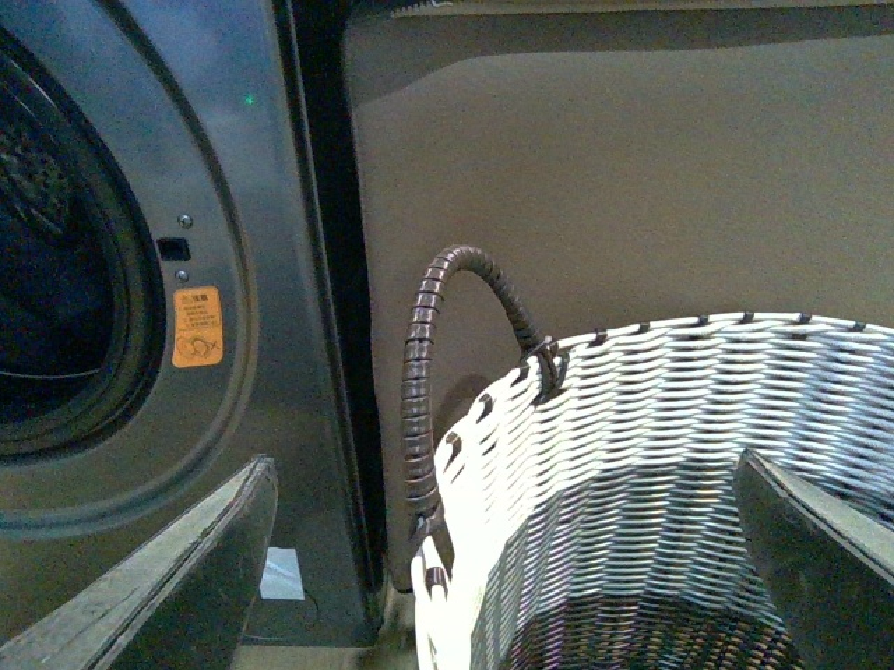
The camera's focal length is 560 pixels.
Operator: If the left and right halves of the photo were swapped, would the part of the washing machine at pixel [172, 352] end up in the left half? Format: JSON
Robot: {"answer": "no"}
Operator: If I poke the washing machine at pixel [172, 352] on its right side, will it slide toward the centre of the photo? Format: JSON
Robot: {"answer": "no"}
